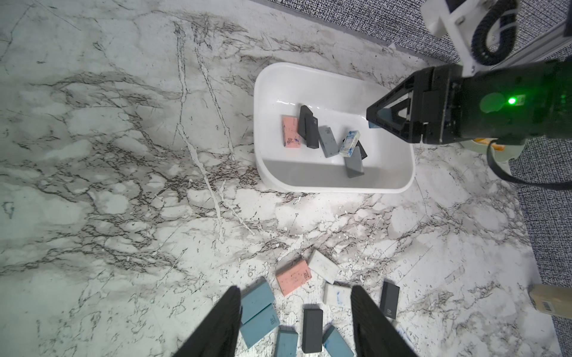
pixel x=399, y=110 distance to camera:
21.2cm
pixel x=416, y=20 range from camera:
42.9cm
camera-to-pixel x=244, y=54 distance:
31.1cm
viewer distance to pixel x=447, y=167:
41.7cm
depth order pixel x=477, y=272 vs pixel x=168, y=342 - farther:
pixel x=477, y=272
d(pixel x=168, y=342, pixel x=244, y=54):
36.2cm
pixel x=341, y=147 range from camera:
31.8cm
